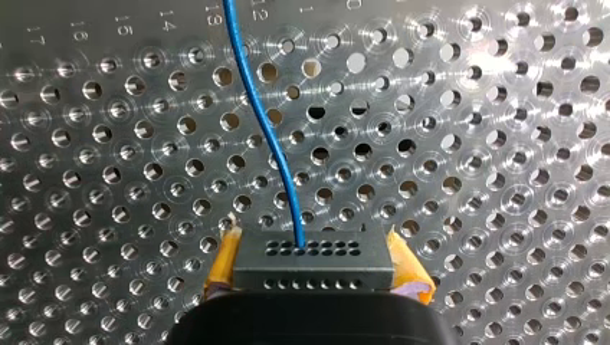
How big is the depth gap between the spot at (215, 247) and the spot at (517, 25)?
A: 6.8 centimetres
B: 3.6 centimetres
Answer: B
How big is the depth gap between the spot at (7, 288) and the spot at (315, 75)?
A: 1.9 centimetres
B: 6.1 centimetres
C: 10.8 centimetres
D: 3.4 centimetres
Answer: D
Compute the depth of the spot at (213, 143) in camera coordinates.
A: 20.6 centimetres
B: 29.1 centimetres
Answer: A
